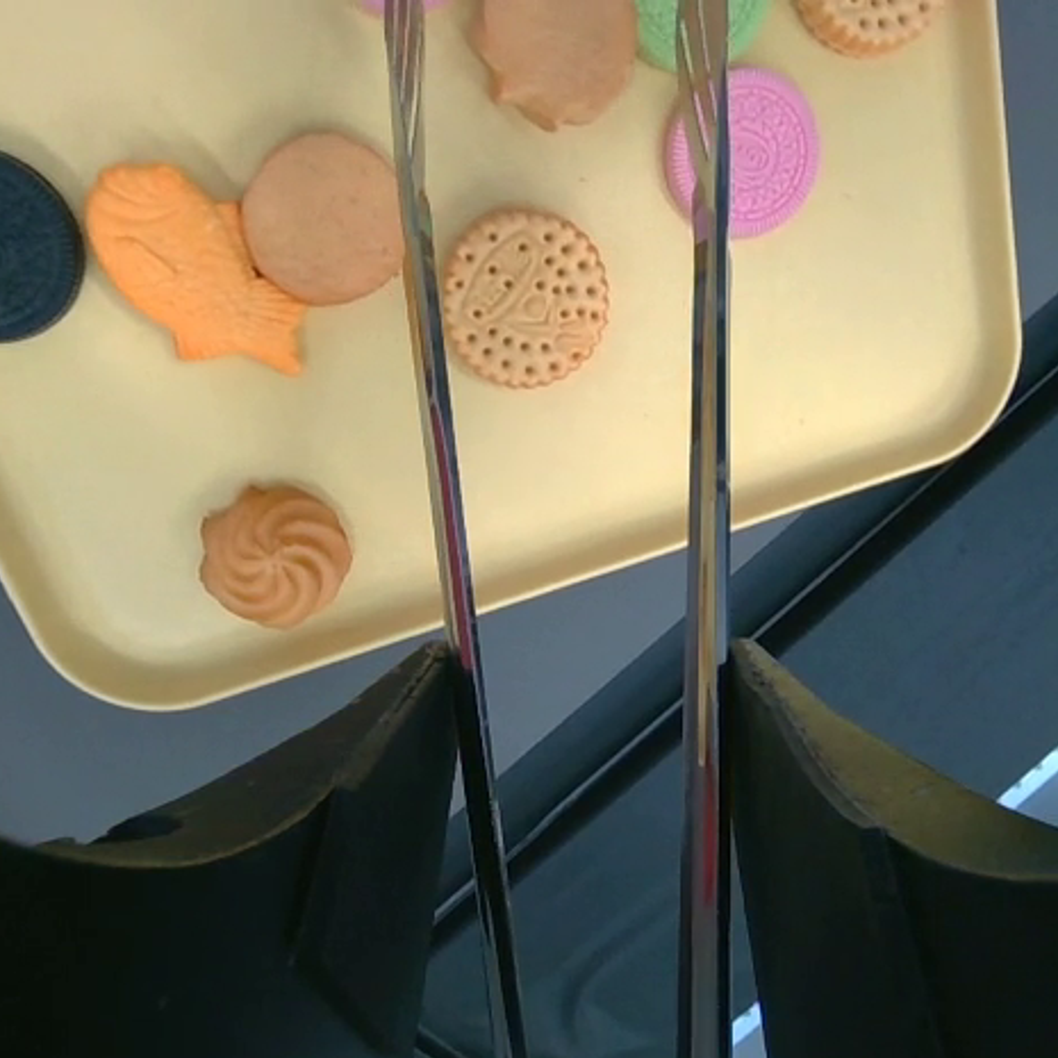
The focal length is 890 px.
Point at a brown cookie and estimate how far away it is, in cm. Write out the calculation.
Location: (554, 60)
Endpoints: (485, 65), (633, 65)
Size in pixels = 633 − 485 = 148 px
True size ≈ 3.8 cm
Distance = focal length × true size / size in pixels = 890 × 3.8 / 148 = 22.9 cm
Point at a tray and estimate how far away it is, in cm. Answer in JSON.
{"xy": [117, 501], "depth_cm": 24.9}
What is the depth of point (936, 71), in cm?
25.9
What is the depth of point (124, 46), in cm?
21.6
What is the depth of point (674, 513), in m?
0.285
